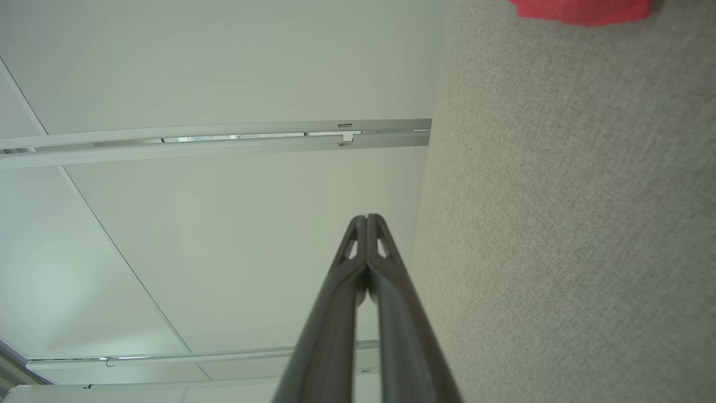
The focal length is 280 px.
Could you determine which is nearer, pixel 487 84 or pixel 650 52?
pixel 650 52

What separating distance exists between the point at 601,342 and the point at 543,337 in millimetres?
42

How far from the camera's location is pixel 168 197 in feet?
2.154

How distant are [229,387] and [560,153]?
1397 mm

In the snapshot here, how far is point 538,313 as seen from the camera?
182 millimetres

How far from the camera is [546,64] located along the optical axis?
166 mm

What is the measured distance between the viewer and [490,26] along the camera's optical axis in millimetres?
229

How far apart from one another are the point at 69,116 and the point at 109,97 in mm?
107

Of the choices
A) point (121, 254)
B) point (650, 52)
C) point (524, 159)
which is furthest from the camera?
point (121, 254)

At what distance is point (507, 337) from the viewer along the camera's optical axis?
0.217 m

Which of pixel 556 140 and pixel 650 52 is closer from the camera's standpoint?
pixel 650 52

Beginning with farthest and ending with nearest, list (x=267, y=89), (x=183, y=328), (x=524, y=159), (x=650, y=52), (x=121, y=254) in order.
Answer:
(x=183, y=328)
(x=121, y=254)
(x=267, y=89)
(x=524, y=159)
(x=650, y=52)

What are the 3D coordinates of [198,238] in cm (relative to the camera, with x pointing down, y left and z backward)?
(10.1, 42.0, -72.4)

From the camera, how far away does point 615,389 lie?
0.423 ft

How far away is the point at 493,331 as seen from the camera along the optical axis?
238 mm

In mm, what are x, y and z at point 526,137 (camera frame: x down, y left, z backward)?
(-43, -117, -188)

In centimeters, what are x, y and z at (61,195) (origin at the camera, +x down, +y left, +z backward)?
(-1.3, 69.6, -61.8)

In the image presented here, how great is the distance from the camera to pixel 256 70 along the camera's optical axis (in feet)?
1.792

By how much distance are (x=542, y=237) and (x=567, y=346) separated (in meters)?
0.066

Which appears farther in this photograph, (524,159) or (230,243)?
(230,243)

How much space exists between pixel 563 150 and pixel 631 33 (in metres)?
0.063

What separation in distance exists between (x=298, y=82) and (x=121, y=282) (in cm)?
77.3

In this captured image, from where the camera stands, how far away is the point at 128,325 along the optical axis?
0.889m
